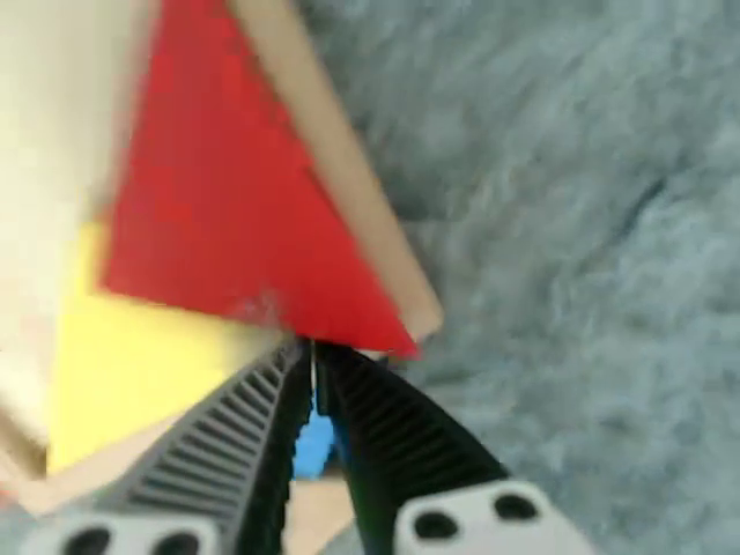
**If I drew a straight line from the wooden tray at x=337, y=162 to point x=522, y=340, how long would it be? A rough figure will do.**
7 centimeters.

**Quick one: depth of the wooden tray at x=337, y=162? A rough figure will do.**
11 centimeters.

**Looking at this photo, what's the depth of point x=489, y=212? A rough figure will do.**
12 centimeters.

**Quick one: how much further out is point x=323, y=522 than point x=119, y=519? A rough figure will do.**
7 centimeters.

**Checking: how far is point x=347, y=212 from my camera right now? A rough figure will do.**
11 centimeters.

